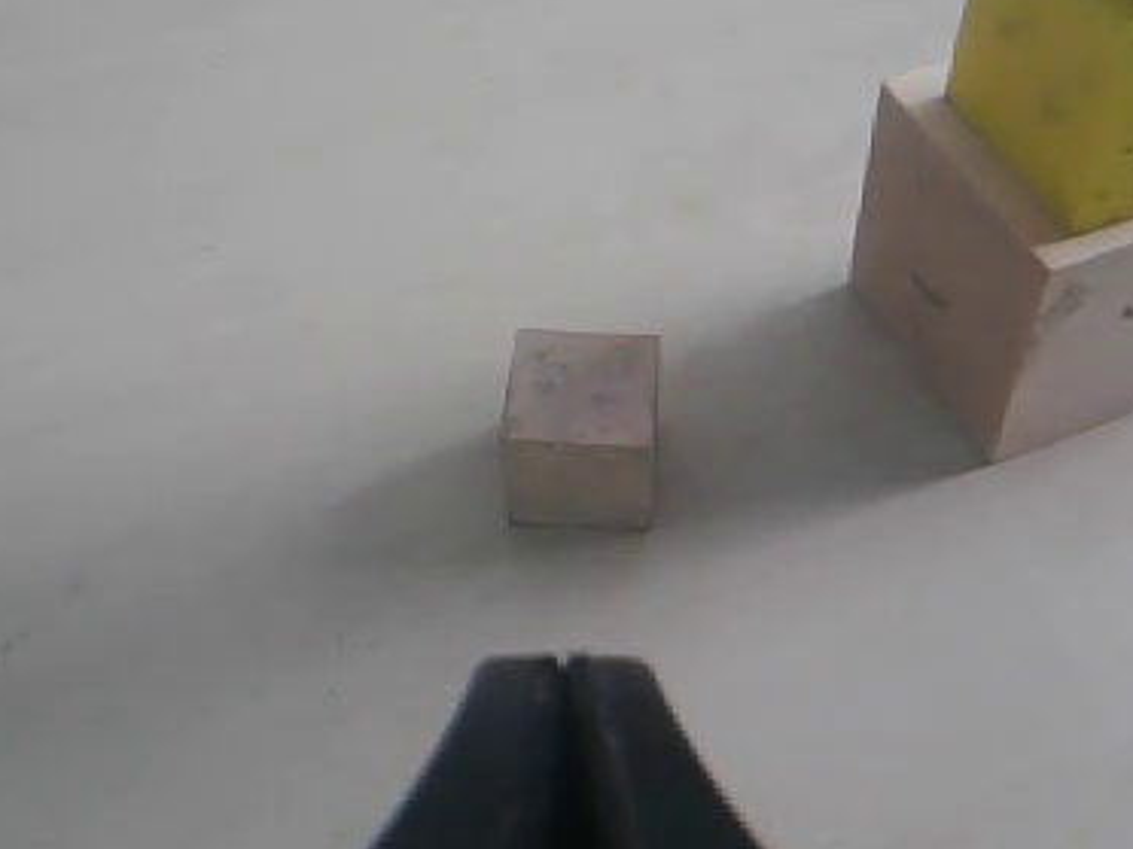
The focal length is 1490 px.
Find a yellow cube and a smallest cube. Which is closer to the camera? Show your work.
Yellow cube: at (1131, 111), depth: about 34.1 cm
Smallest cube: at (583, 391), depth: about 39.5 cm
Depths: 34.1 < 39.5
Answer: yellow cube
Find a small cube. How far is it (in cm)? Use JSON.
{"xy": [1043, 333], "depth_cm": 38.2}
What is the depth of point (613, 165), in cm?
51.1
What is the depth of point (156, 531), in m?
0.418
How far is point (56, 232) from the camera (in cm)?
49.8
